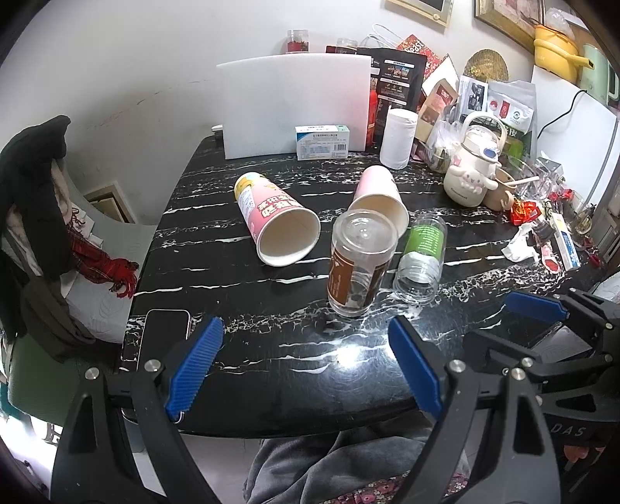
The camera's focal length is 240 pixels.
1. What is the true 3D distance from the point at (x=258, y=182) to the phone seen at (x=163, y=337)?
Around 26.0 centimetres.
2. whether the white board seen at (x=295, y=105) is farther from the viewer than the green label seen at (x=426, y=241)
Yep.
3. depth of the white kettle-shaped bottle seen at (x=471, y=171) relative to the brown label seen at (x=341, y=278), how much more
Around 12.3 centimetres.
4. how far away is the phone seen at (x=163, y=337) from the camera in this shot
Around 24.7 centimetres.
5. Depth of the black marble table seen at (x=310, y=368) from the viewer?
Around 23.8 centimetres.
